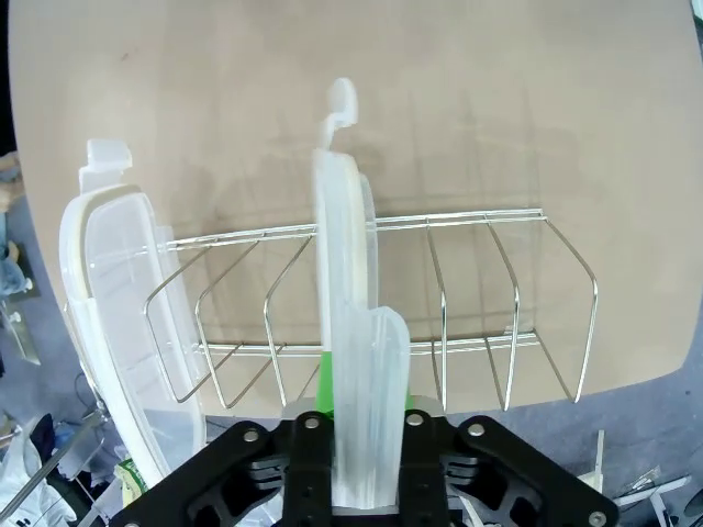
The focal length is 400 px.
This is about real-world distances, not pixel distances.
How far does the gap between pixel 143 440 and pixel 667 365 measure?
370 mm

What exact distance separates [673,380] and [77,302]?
1.715 metres

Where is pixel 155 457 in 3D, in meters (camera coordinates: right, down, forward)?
(-0.083, 0.081, 0.139)

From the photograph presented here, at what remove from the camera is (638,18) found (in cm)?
17.6

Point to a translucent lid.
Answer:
[345, 275]

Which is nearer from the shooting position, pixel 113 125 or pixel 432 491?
pixel 432 491

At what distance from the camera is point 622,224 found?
8.93 inches

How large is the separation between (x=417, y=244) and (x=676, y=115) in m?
0.210

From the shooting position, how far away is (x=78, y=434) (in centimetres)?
134.5

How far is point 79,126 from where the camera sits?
26.5cm

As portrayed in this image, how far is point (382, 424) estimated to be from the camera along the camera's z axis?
9.7 centimetres

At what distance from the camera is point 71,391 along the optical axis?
1.734m

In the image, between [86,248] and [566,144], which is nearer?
[86,248]

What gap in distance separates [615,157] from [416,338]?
0.187 m

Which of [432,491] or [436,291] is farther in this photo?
[436,291]

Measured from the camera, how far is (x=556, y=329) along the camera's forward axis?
0.260 metres

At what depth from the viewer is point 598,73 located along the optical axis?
0.648 ft

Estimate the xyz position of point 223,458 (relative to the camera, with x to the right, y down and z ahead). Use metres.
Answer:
(-0.033, 0.049, 0.089)

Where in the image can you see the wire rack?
(484, 286)
